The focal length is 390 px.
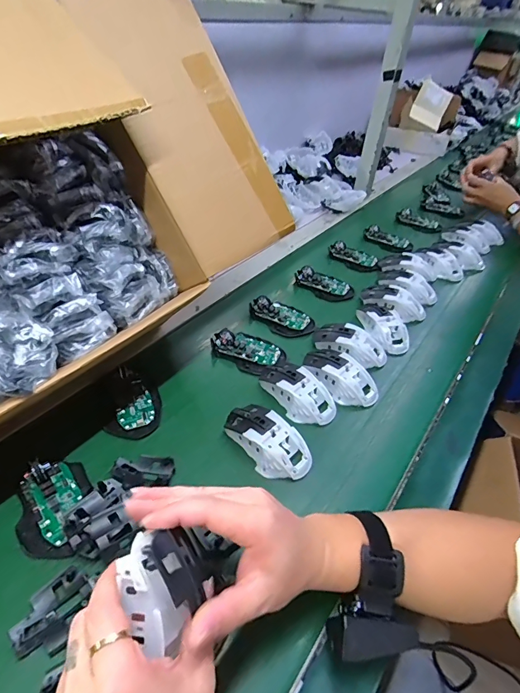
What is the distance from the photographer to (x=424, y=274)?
0.764 meters

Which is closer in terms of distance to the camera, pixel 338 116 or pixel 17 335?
pixel 17 335

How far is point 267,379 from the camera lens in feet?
1.761

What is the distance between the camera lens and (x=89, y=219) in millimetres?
446

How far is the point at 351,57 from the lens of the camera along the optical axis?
1098 mm

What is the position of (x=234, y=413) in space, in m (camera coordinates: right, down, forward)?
(-0.032, 0.084, 0.491)

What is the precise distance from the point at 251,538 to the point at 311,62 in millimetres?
1337

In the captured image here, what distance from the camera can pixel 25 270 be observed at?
40.1 centimetres

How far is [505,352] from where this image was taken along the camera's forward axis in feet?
2.112

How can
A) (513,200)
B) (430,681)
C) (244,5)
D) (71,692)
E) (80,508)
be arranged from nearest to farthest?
(71,692) → (80,508) → (430,681) → (513,200) → (244,5)

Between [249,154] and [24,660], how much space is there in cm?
58.9

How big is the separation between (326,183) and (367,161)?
12.9 centimetres

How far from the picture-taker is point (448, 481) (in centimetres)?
45.4

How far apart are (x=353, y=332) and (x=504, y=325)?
298 mm

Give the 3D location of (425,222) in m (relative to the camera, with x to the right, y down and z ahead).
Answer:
(0.413, -0.309, 0.978)

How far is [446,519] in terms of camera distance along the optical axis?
1.212 ft

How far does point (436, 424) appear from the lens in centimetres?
52.3

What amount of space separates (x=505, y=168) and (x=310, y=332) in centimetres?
85.7

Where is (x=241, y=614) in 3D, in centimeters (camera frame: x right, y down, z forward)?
(-1.2, 17.6, 25.8)

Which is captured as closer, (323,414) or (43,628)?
(43,628)

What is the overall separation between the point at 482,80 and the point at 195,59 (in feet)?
7.788

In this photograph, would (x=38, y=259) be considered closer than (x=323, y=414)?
Yes

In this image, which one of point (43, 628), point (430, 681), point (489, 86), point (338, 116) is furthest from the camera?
point (489, 86)
